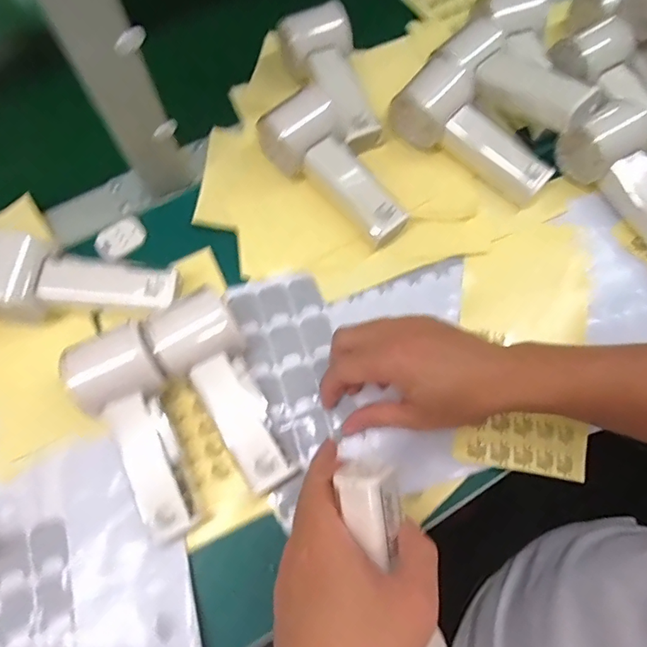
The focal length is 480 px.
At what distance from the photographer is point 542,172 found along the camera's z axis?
0.41m

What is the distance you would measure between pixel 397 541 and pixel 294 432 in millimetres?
120

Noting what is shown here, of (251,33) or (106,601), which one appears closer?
(106,601)

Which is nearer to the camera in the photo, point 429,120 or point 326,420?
point 326,420

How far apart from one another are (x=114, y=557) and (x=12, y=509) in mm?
81

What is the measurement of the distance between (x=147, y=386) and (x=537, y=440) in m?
0.29

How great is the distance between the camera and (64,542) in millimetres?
345

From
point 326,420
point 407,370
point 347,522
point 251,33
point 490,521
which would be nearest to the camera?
point 347,522

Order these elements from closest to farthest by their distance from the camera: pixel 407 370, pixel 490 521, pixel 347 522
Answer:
pixel 347 522 < pixel 407 370 < pixel 490 521

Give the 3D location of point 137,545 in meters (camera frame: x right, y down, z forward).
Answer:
(-0.132, 0.158, 0.343)

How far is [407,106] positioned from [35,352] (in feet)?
1.22

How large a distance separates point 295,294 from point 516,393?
0.620 ft

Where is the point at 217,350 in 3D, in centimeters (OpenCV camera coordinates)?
(-7.7, 1.9, 35.0)

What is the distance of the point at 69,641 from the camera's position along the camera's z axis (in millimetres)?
321

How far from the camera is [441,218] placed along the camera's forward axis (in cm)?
43.9

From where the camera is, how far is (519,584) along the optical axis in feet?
1.30

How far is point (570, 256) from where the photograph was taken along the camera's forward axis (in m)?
0.43

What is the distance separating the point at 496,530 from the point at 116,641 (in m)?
0.38

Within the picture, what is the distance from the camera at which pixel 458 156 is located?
43.4cm

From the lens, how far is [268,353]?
388 millimetres

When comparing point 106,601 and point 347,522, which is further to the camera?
point 106,601

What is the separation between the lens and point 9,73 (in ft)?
1.42

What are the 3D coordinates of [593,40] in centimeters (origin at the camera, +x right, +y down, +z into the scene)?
(27.1, -28.3, 48.2)
